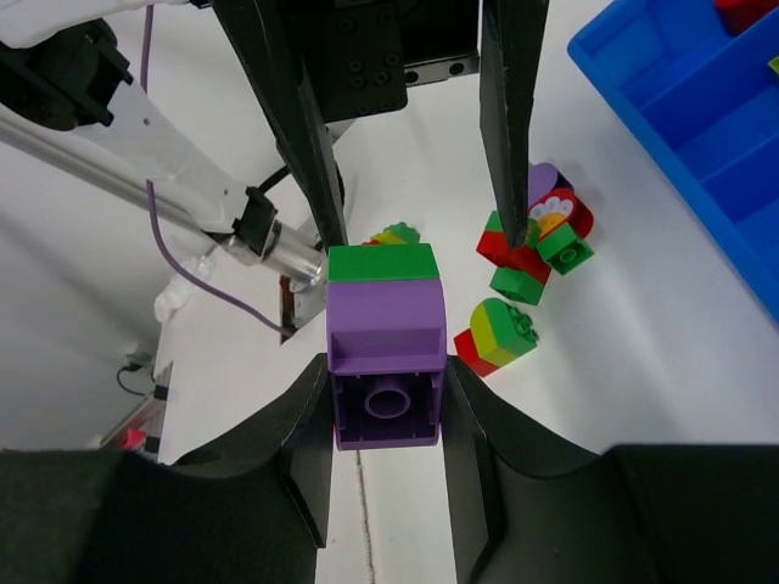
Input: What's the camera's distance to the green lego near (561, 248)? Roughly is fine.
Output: 38 cm
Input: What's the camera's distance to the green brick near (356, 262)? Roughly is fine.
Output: 14 cm
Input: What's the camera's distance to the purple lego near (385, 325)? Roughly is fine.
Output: 12 cm
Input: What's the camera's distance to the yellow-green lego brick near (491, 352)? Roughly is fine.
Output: 39 cm
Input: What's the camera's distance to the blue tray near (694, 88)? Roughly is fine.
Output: 32 cm
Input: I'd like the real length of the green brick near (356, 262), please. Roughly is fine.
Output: 3 cm
